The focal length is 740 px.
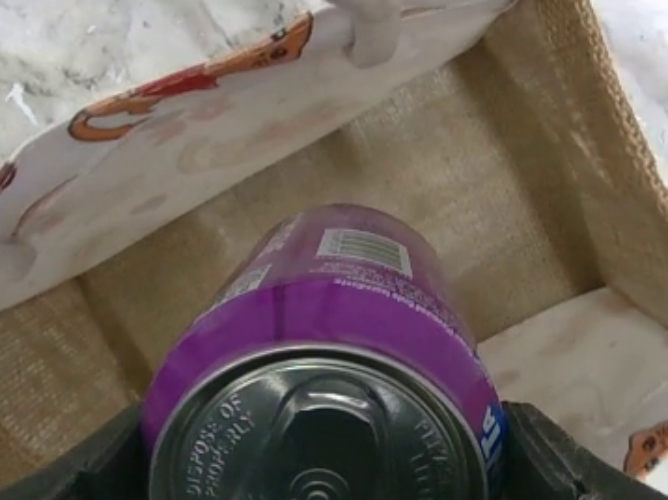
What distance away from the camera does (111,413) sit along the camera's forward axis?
0.267m

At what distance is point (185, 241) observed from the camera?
0.329 metres

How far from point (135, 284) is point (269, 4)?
0.134 metres

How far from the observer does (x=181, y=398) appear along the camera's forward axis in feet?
0.363

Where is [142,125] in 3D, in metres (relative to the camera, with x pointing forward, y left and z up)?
(0.202, 0.051, 0.033)

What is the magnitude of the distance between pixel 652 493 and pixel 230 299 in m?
0.072

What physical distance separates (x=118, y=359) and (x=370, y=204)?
0.443 feet

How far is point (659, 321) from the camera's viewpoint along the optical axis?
9.16 inches

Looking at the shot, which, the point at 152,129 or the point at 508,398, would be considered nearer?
the point at 152,129

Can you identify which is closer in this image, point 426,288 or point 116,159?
point 426,288

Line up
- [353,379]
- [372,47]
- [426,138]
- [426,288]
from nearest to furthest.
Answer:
1. [353,379]
2. [426,288]
3. [372,47]
4. [426,138]

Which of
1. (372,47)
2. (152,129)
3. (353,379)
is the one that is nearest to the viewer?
(353,379)

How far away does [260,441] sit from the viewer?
112 mm

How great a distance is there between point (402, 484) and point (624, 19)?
25.9 centimetres

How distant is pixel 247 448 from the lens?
11.2 cm

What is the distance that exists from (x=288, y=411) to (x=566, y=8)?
0.114 m

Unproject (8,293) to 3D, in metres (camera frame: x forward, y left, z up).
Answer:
(0.236, 0.103, -0.014)

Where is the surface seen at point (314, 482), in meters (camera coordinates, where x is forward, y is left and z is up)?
(0.112, 0.003, -0.036)

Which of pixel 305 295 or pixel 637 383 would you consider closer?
pixel 305 295

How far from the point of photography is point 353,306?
11.8cm

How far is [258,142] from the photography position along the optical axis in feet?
0.923

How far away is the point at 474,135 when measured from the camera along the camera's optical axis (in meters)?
0.316

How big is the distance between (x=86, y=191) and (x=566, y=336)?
179 millimetres
